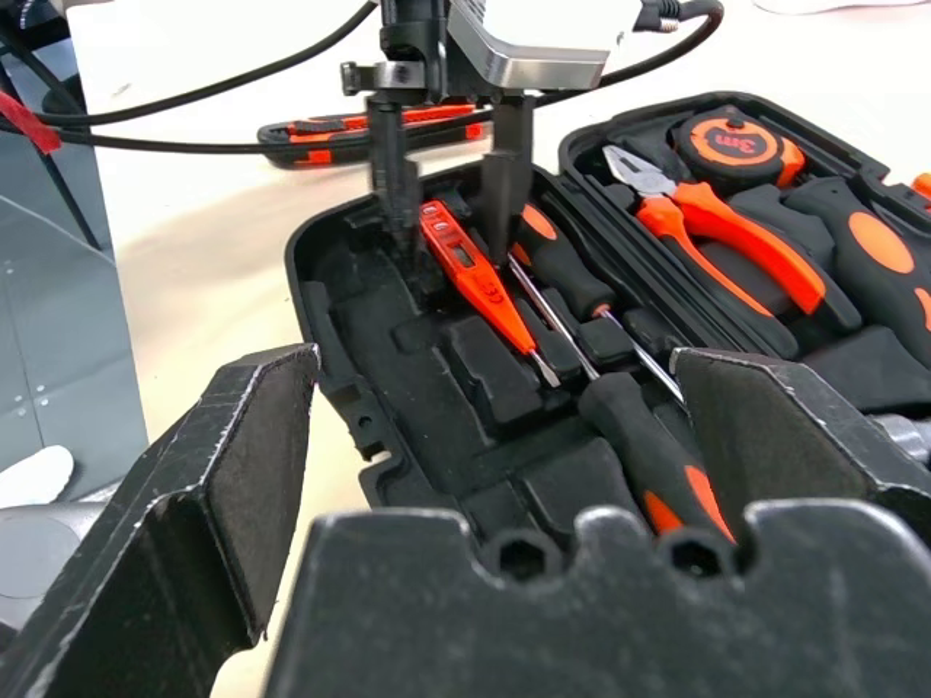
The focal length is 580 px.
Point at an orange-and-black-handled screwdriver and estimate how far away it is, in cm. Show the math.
Location: (463, 262)
Opposite edges: (473, 308), (503, 285)
Apparent size = sqrt((503 - 473)**2 + (308 - 285)**2) = 38 px
Physical size ~ 1.6 cm
Distance = focal length * physical size / apparent size = 580 * 1.6 / 38 = 24.4 cm
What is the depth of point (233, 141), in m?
0.375
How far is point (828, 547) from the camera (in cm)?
4.9
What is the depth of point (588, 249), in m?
0.264
